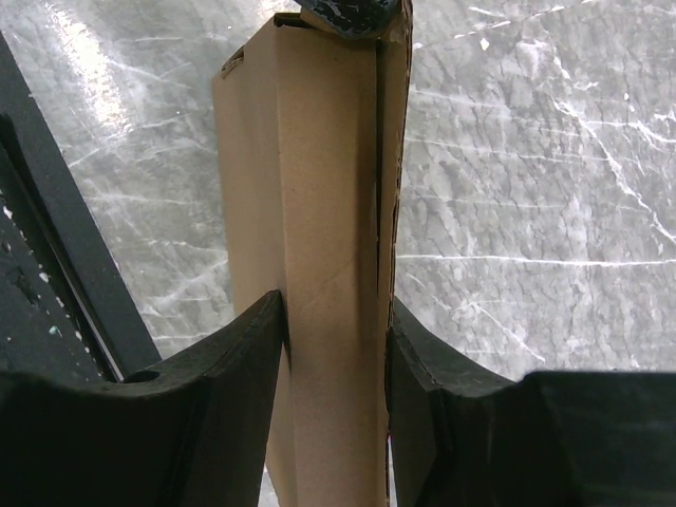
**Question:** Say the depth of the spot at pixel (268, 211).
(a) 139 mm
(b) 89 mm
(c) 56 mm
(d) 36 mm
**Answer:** a

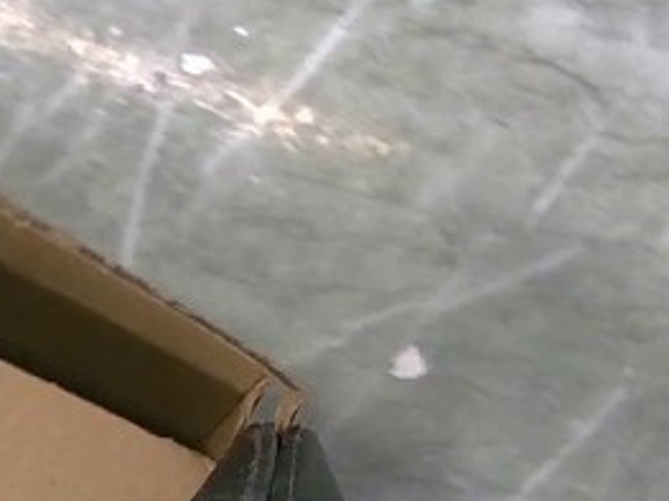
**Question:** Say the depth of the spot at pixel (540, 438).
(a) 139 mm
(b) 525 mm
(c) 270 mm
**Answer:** c

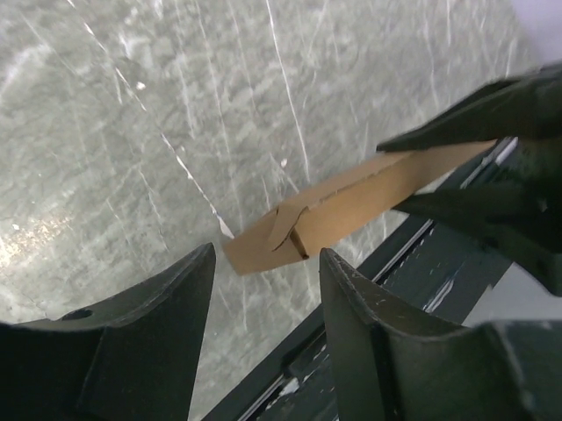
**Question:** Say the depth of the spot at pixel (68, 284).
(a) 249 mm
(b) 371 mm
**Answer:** a

